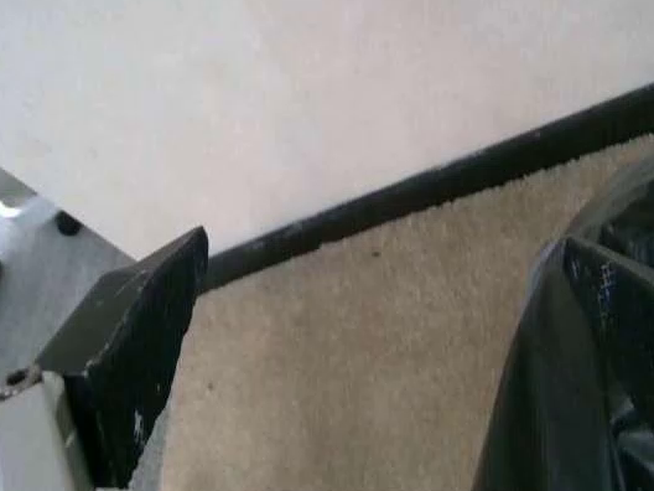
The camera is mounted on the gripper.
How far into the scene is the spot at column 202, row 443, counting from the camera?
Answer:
Maybe 549 mm.
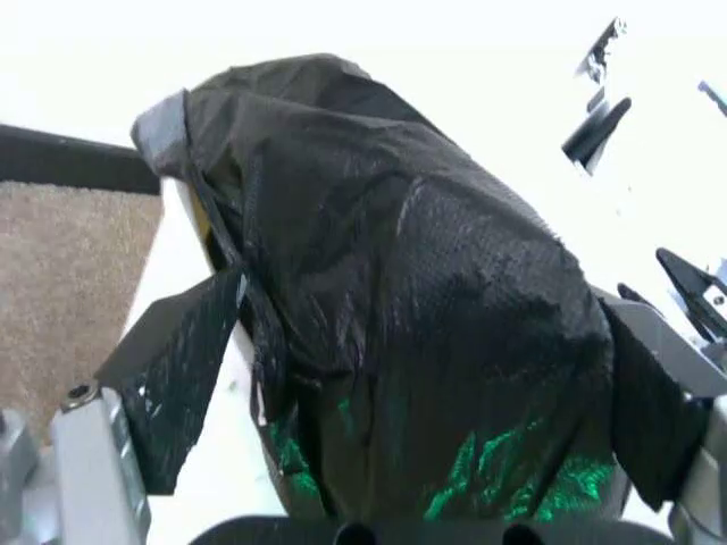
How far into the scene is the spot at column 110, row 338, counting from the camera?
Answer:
Maybe 385 mm.
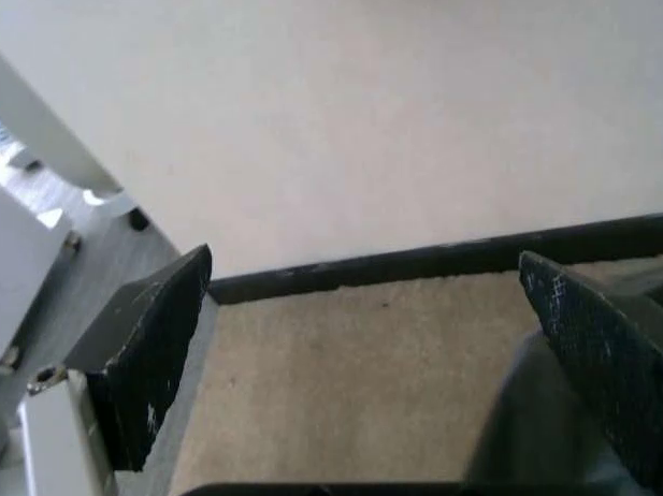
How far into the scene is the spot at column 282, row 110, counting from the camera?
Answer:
Maybe 381 mm.
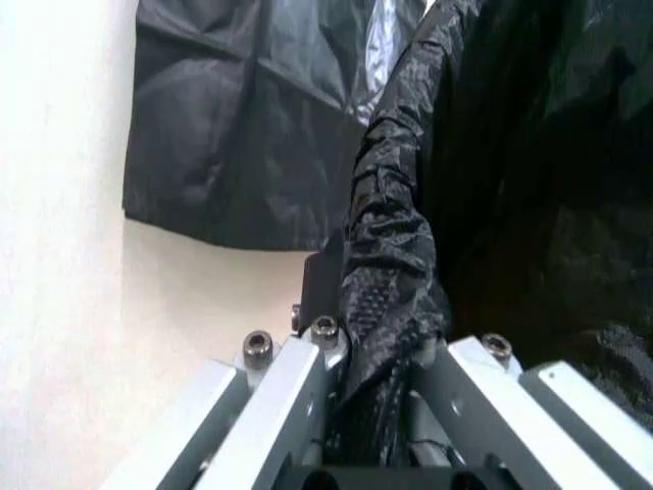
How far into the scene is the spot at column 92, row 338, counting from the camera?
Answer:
Maybe 332 mm.
